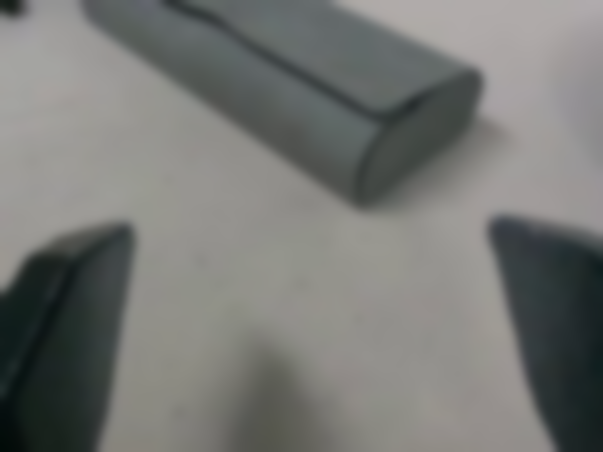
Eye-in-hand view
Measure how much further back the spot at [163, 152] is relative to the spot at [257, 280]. 1.1 inches
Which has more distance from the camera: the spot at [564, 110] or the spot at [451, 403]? The spot at [564, 110]
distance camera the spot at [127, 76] 7.6 inches
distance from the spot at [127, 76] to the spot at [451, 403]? 5.6 inches
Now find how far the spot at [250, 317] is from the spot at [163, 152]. 2.4 inches
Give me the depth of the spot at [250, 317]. 5.2 inches
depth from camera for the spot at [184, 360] 4.8 inches
